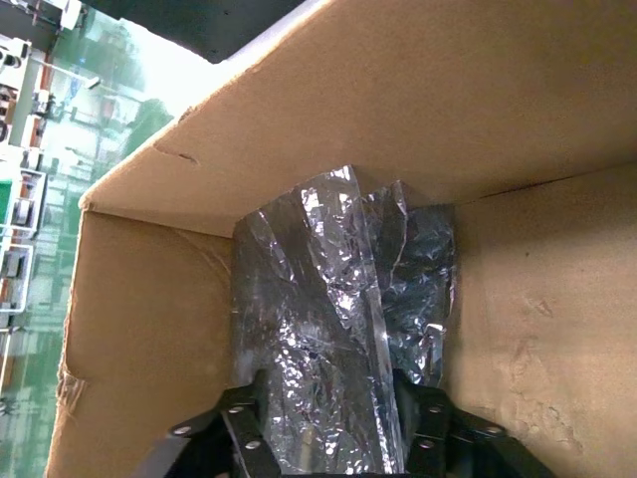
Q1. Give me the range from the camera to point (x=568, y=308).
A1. 183 millimeters, roughly.

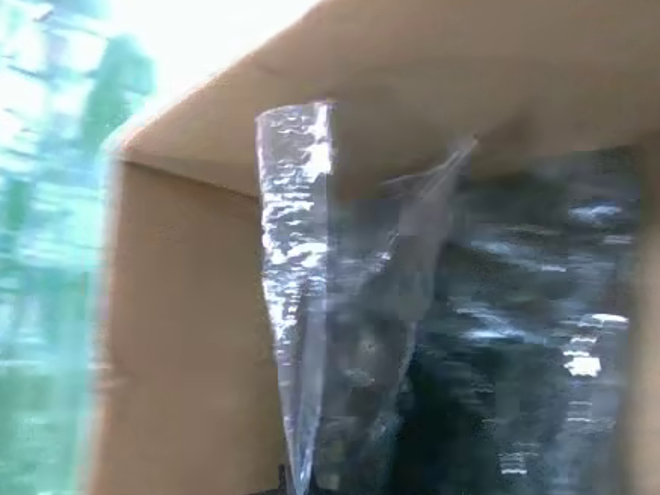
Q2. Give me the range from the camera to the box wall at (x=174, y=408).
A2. 275 millimeters, roughly.

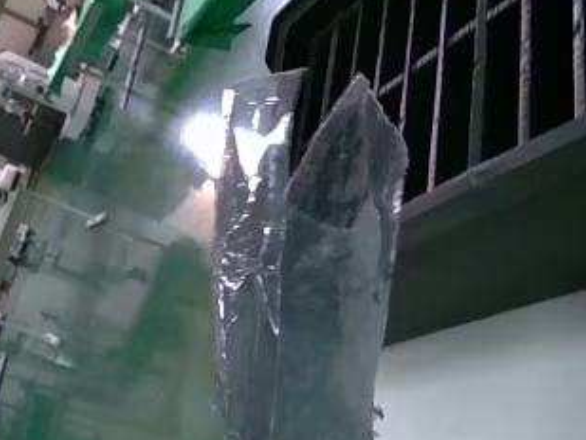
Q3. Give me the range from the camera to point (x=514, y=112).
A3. 499 millimeters, roughly.

